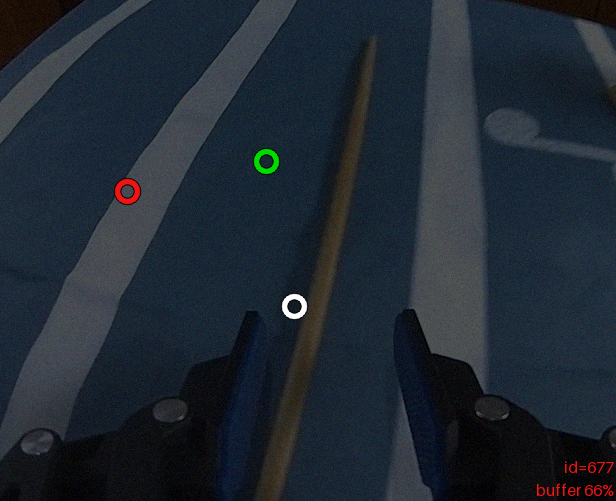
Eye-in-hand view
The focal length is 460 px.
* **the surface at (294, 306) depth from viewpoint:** 0.156 meters
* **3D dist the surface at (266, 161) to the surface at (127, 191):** 0.065 meters
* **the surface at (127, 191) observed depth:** 0.190 meters
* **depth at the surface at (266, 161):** 0.201 meters
